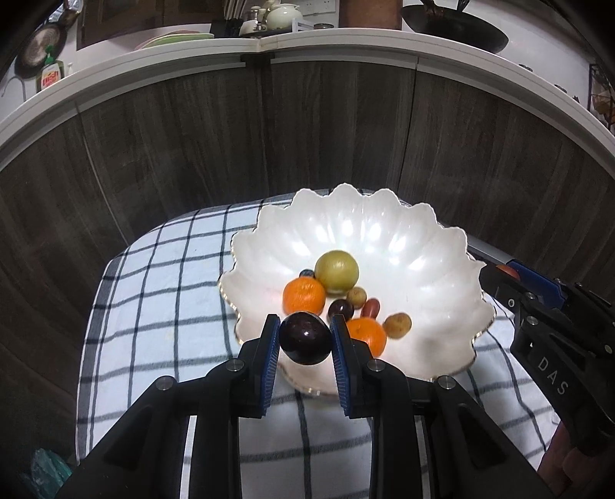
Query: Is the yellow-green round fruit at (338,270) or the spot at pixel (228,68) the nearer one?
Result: The yellow-green round fruit at (338,270) is closest.
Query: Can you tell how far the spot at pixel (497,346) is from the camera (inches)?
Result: Looks like 7.7 inches.
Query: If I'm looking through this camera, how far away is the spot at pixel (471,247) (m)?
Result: The camera is 0.441 meters from the spot at pixel (471,247).
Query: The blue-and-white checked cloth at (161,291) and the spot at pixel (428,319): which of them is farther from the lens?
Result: The blue-and-white checked cloth at (161,291), it's more distant.
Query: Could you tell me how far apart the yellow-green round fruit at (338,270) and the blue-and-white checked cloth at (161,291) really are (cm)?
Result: 23.2 centimeters or so.
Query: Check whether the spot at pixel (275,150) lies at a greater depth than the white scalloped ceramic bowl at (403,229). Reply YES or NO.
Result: YES
